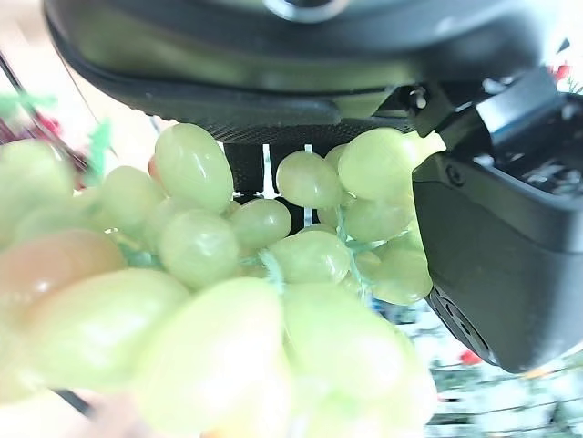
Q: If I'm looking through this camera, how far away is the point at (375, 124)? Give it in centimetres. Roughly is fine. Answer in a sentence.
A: Seen from the camera, the point at (375, 124) lies at a depth of 9 cm.
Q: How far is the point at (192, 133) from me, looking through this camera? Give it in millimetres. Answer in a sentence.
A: In camera coordinates, the point at (192, 133) has a depth of 83 mm.
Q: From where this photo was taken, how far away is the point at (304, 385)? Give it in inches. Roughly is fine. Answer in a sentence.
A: The z-distance from the camera to the point at (304, 385) is 3 in.
